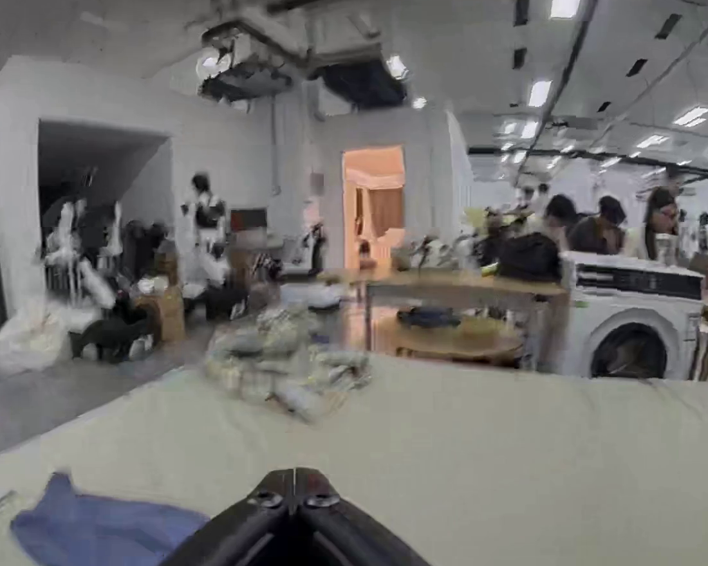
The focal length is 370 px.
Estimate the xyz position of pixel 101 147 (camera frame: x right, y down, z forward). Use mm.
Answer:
(-3393, -1983, 4041)

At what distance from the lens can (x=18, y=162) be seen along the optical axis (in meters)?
2.481

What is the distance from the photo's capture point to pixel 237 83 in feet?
16.557

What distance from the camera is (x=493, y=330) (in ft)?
5.969

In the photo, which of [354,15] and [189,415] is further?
[354,15]

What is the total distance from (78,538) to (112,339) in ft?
7.602

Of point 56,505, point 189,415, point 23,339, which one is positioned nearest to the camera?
point 56,505

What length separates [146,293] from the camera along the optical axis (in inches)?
103.83

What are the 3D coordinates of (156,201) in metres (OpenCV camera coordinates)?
(-2.687, -1.186, 4.508)

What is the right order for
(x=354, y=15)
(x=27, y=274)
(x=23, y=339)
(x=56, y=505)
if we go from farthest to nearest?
(x=354, y=15) > (x=27, y=274) > (x=23, y=339) > (x=56, y=505)

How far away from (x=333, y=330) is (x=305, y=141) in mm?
3971

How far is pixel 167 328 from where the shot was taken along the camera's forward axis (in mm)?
2743

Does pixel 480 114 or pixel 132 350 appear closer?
pixel 132 350

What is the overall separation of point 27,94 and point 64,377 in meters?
3.031

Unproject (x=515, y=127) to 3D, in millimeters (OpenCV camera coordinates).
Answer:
(3709, -3489, 7415)

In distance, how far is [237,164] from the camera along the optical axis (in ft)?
18.074

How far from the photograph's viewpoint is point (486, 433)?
0.610 m

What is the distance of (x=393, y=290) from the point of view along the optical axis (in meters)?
1.593

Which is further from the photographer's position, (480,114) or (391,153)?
(480,114)

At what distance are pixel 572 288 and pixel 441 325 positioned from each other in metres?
0.833

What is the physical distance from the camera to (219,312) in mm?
3458

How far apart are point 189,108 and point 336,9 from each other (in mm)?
3340

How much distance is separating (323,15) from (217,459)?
732.5 centimetres
